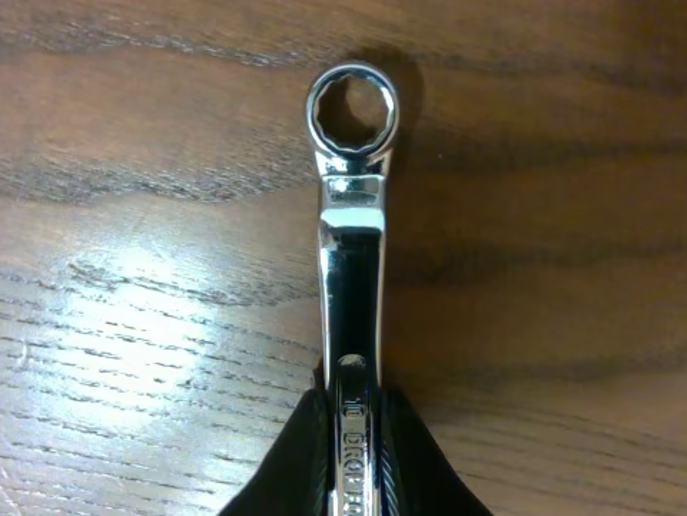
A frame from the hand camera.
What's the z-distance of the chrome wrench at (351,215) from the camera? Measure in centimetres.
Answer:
Approx. 8.2 cm.
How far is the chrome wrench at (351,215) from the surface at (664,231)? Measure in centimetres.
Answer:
Approx. 5.8 cm.
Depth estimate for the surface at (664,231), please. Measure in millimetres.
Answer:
Approx. 84 mm.
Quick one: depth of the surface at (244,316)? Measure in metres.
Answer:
Approx. 0.093 m.
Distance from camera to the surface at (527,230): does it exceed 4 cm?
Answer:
Yes.
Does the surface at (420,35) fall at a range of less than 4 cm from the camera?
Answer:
No.
